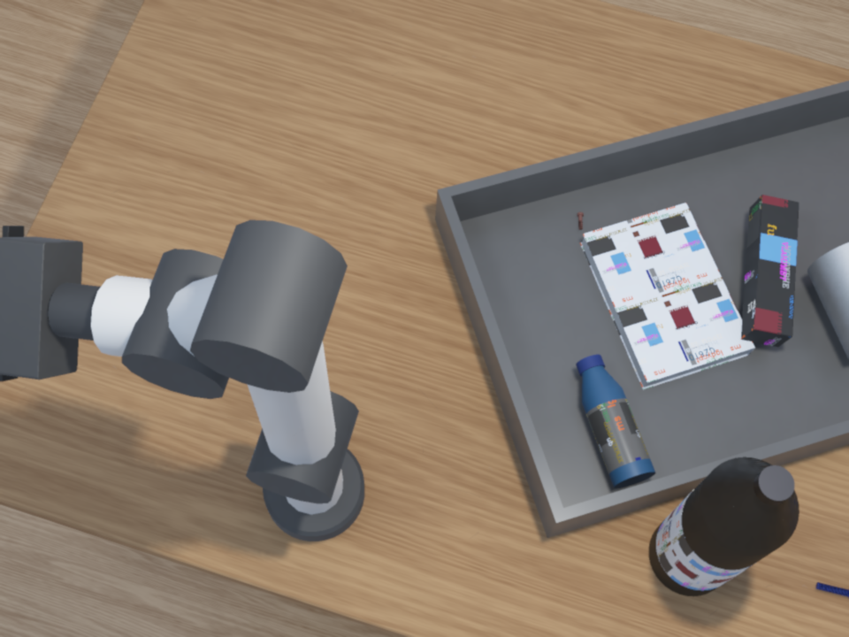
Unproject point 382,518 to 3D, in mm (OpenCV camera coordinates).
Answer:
(-45, 215, 1275)

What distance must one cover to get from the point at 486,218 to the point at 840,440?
0.471 metres

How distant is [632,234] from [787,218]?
17.5cm

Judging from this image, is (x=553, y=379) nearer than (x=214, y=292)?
No

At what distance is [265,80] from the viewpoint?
1480mm

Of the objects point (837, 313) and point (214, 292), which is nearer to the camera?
point (214, 292)

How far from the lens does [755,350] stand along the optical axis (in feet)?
4.450

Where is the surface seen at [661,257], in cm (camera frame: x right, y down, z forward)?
(27.6, -7.0, 137.0)

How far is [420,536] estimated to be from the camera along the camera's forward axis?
1.268m

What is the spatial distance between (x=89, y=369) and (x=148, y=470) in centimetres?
13.8

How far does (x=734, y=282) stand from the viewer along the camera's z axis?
138.8 cm

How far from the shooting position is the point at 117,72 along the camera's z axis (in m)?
1.479

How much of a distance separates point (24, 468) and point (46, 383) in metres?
0.098

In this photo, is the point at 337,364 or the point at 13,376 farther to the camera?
the point at 337,364

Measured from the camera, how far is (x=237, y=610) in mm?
1908

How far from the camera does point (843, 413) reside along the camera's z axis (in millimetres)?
1330

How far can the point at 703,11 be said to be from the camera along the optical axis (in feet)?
7.801

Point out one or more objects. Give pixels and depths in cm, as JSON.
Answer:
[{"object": "bolt", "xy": [832, 589], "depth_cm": 124.9}, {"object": "box", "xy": [770, 272], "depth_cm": 132.4}]
